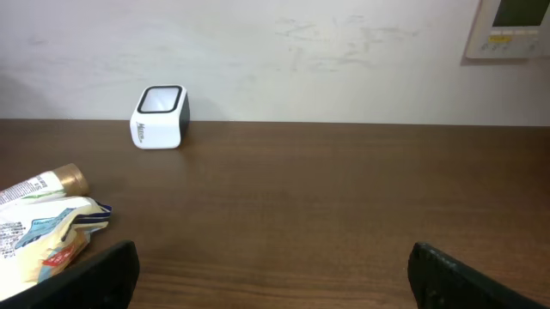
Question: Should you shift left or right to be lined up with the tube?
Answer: Left.

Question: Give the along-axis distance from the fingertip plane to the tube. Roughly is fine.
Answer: Approx. 0.23 m.

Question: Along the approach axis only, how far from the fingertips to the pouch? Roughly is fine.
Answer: Approx. 0.12 m.

